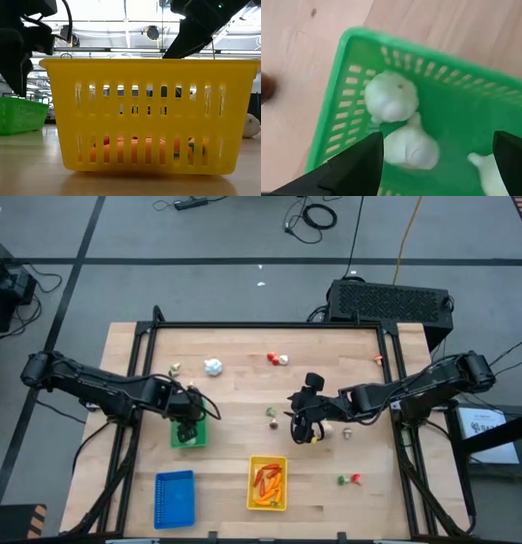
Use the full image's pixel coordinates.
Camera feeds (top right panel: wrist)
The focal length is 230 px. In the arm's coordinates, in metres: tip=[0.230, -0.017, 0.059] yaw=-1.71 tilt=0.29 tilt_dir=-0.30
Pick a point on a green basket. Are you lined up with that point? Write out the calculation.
Green basket: at (356, 52)
Going straight down, the gripper lands at: (425, 124)
Gap right in the picture: about -0.040 m
Gap up in the picture: about 0.046 m
Picture right, in the arm's axes = (cos(yaw), sin(yaw)) = (cos(-1.71), sin(-1.71)) = (-0.139, -0.990)
Picture up, in the arm's axes = (-sin(yaw), cos(yaw)) = (0.990, -0.139)
Move = gap right * picture right + gap up * picture up = -0.040 * (-0.139, -0.990) + 0.046 * (0.990, -0.139) = (0.051, 0.033) m
Target = tip + move = (0.230, -0.017) + (0.051, 0.033) = (0.281, 0.016) m
Length of the move = sqrt(0.051^2 + 0.033^2) = 0.061 m
Lined up (within 0.02 m)? 0.061 >= 0.02, so no
